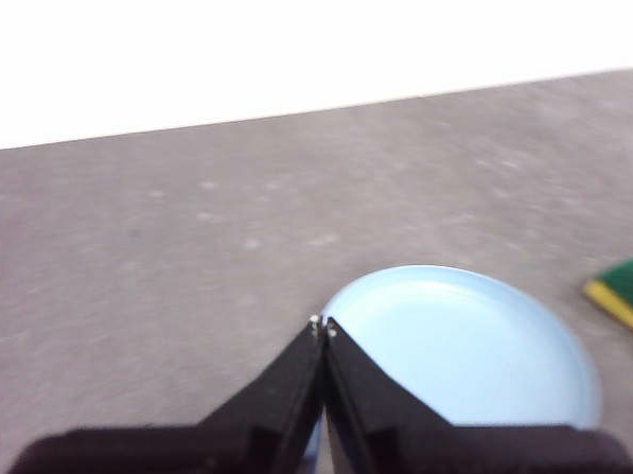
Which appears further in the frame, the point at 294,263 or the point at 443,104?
the point at 443,104

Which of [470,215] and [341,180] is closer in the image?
[470,215]

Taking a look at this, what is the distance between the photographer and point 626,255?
50.4 centimetres

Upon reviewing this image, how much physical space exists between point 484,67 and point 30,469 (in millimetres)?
979

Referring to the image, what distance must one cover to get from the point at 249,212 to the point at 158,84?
297 millimetres

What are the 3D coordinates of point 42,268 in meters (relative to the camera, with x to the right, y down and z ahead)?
(-0.270, 0.032, 0.483)

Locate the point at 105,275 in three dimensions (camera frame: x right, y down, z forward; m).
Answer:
(-0.206, 0.037, 0.476)

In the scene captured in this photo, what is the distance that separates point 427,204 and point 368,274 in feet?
0.515

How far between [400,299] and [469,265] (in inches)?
4.00

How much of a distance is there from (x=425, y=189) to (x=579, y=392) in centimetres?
32.3

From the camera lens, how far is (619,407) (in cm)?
35.3

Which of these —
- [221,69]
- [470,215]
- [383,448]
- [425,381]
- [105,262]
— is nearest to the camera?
[383,448]

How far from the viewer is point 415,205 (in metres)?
0.585

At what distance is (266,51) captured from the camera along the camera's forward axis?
75.0cm

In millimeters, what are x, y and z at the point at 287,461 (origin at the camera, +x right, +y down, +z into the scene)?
(-5, 37, 79)

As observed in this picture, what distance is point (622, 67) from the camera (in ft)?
3.364

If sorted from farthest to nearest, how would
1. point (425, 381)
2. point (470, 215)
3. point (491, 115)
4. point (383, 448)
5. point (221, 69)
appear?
1. point (491, 115)
2. point (221, 69)
3. point (470, 215)
4. point (425, 381)
5. point (383, 448)

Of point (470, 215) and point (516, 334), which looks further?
point (470, 215)

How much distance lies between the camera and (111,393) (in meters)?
0.364

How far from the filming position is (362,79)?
830 mm

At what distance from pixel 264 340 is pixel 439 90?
667 millimetres

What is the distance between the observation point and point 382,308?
16.76 inches

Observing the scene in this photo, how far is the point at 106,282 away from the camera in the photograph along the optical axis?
0.467m
